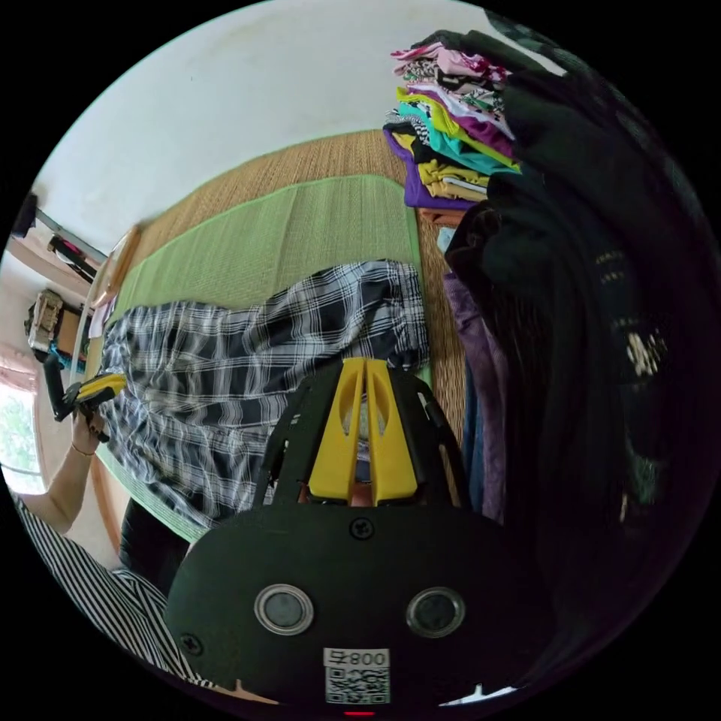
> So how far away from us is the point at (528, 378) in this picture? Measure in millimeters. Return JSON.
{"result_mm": 120}
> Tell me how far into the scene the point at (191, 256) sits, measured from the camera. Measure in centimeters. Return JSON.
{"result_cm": 37.7}
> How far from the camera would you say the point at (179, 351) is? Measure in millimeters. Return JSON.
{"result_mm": 326}
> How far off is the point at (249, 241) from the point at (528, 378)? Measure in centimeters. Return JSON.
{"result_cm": 47.9}
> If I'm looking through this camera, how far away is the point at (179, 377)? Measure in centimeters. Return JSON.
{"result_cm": 31.5}
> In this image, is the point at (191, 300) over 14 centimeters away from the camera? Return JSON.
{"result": true}
